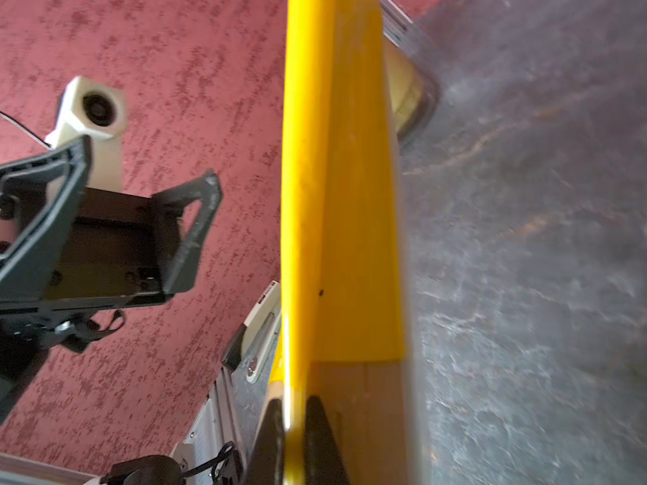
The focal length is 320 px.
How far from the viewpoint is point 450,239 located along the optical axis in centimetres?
31.2

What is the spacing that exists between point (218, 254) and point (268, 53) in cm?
36.7

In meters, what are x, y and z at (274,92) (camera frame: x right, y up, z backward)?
(-0.096, 0.268, -0.605)

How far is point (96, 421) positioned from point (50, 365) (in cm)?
13.0

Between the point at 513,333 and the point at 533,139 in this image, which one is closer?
the point at 513,333

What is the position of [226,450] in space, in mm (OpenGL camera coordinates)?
(-140, -275, -457)

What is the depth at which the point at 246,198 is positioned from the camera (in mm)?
615

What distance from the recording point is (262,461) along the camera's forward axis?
72mm

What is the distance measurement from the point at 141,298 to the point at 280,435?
16.2 centimetres

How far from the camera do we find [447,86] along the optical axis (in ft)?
1.394

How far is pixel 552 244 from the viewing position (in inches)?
9.38

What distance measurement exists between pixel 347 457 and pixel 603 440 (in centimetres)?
16.4

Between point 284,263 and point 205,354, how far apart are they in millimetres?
624

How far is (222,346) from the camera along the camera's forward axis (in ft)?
2.107

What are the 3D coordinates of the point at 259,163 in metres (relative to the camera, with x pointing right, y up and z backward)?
(-0.125, 0.143, -0.614)

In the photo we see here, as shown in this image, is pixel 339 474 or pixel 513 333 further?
pixel 513 333

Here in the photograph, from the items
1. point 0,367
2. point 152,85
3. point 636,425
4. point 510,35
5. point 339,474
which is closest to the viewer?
point 339,474

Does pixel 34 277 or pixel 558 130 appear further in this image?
pixel 558 130

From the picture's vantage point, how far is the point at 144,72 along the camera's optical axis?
1.680ft

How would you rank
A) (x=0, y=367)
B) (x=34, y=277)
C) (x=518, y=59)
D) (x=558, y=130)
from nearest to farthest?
(x=34, y=277) → (x=0, y=367) → (x=558, y=130) → (x=518, y=59)

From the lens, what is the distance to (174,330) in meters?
0.601

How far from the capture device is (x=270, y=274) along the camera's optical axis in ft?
2.160
